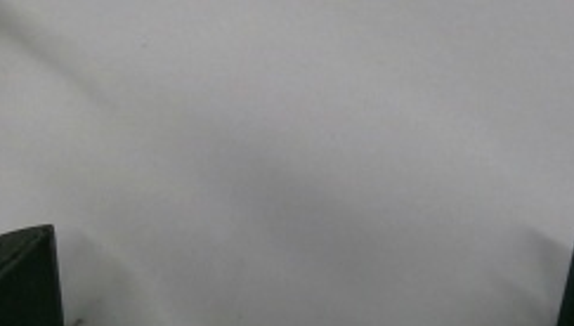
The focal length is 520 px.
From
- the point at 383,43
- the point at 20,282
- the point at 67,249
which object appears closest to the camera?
the point at 20,282

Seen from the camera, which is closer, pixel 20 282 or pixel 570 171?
pixel 20 282

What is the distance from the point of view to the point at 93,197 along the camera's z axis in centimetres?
11.1

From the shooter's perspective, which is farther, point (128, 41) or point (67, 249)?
point (128, 41)

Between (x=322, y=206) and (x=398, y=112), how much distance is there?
30 millimetres

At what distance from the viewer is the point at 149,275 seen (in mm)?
105

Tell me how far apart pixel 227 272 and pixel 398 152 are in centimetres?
4.7

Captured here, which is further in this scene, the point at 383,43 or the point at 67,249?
the point at 383,43

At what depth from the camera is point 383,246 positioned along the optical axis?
10.9 centimetres

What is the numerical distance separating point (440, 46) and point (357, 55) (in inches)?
0.84

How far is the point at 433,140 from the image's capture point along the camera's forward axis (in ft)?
0.39

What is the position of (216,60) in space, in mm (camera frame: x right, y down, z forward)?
(-18, -25, 129)

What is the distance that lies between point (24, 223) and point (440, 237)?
0.09 metres

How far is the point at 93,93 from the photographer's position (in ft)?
0.42

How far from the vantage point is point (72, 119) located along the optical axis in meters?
0.12

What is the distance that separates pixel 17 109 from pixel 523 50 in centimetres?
12.7

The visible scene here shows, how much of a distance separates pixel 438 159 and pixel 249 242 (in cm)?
4.6

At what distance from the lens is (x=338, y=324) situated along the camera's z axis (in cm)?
10.4

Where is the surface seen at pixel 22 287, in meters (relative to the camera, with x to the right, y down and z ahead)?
(-0.038, 0.018, 0.069)

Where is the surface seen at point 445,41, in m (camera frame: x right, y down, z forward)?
(0.040, -0.030, 0.135)

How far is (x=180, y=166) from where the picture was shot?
115 mm

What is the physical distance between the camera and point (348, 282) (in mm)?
108

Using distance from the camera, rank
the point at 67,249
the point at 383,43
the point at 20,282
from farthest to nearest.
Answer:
the point at 383,43, the point at 67,249, the point at 20,282
